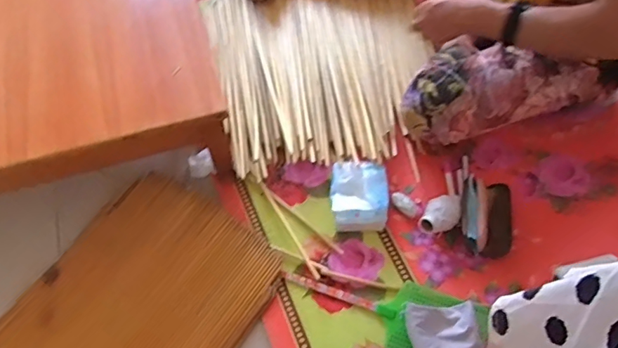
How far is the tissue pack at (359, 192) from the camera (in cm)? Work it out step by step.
Edges: (360, 161), (360, 231)
True size ~ 14.3 cm
Size in pixels = 231 - 161 = 70 px
Focal length ~ 500 px
Depth = focal length * true size / size in pixels = 500 * 14.3 / 70 = 102.1 cm
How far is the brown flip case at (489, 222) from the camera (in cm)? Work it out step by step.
Edges: (482, 182), (482, 257)
True size ~ 14.9 cm
Size in pixels = 257 - 182 = 75 px
Depth = focal length * true size / size in pixels = 500 * 14.9 / 75 = 99.3 cm
